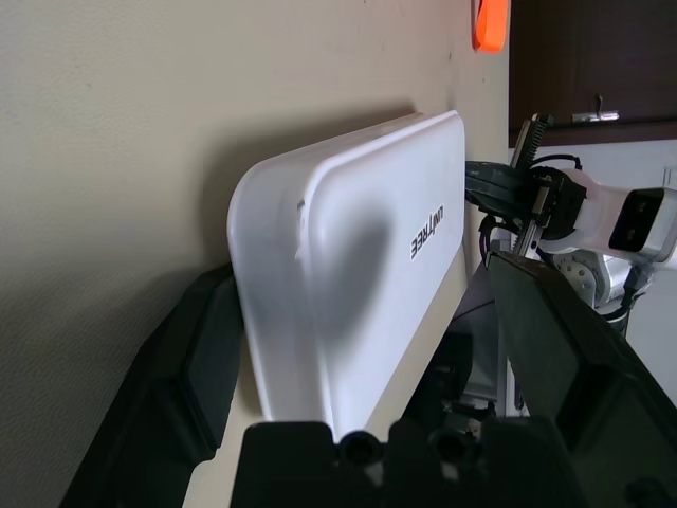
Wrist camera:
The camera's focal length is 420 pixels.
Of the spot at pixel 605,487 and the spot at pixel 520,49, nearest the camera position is the spot at pixel 605,487.
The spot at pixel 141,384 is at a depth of 2.9 inches.
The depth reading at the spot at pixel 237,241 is 4.2 inches.
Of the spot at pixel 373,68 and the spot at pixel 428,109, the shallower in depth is the spot at pixel 373,68.
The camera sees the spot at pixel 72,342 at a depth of 3.3 inches.
